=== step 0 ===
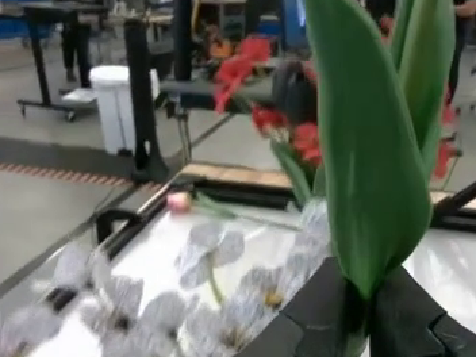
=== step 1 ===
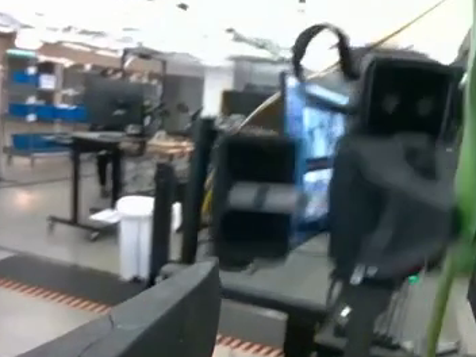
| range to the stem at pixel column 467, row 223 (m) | 0.125 |
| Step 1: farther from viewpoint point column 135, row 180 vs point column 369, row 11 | point column 135, row 180 |
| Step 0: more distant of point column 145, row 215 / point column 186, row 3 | point column 186, row 3 |
